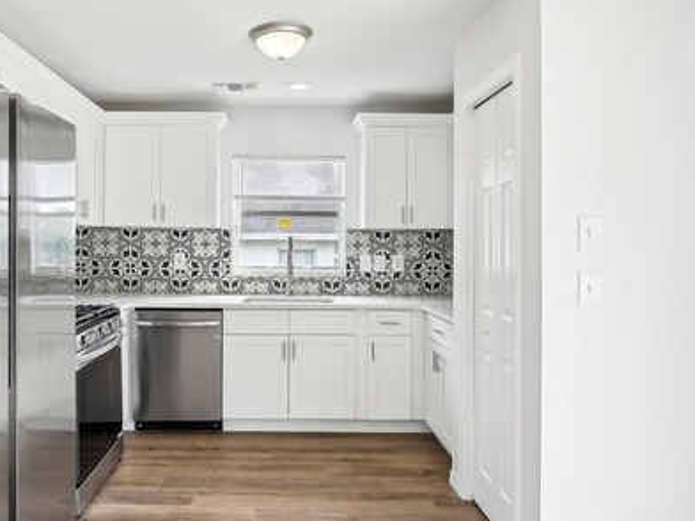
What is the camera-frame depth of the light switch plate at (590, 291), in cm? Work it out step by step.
Opposite edges: (589, 271), (589, 307)
Real size across the view ≈ 12.9 cm
Size in pixels = 307 - 271 = 36 px
Focal length ≈ 650 px
Distance = focal length · real size / size in pixels = 650 · 12.9 / 36 = 232.9 cm
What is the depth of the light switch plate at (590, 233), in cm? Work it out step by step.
Opposite edges: (589, 215), (589, 251)
Real size across the view ≈ 13.1 cm
Size in pixels = 251 - 215 = 36 px
Distance = focal length · real size / size in pixels = 650 · 13.1 / 36 = 236.5 cm
